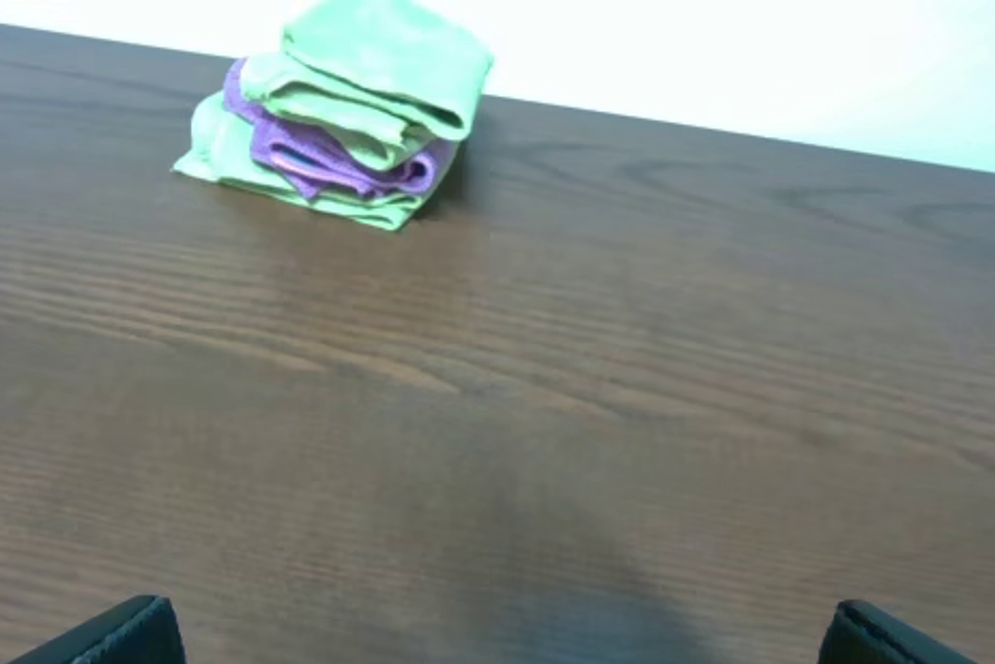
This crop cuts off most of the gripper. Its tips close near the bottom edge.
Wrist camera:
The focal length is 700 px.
1. Need the left-right offset of the cloth seen at (297,149) wrt the fingertips.
10.9 centimeters to the left
2. Going 80 centimeters along the direction the fingers point: short of the cloth seen at (297,149) still?
No
3. wrist view, how much up or down to line the jaws with the cloth seen at (297,149)?
2.1 centimeters up
